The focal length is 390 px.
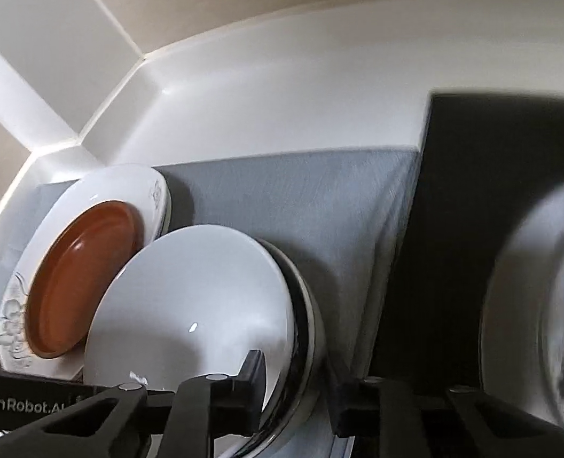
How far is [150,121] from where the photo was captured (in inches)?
18.55

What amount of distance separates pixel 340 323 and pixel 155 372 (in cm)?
10.1

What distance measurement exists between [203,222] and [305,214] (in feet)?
0.28

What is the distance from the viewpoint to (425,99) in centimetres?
29.1

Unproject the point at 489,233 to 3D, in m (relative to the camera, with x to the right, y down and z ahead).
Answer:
(0.118, 0.001, 0.205)

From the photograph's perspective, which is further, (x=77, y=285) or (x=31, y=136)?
(x=31, y=136)

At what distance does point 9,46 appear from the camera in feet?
1.07

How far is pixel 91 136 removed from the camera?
431mm

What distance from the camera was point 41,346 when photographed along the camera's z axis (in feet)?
0.94

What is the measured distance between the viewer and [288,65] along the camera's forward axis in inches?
15.89

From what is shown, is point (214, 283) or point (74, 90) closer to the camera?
point (214, 283)

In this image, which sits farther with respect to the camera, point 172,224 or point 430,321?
point 172,224

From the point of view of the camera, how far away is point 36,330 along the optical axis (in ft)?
1.00

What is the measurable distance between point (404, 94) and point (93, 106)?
1.168ft

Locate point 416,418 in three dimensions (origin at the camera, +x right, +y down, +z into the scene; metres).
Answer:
(0.028, 0.039, 0.071)

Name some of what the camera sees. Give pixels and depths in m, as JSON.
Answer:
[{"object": "brown plate", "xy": [82, 277], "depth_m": 0.327}, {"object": "white flowered plate", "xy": [114, 181], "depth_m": 0.348}]

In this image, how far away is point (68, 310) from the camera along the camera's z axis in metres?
0.31

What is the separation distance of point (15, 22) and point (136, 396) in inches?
17.78
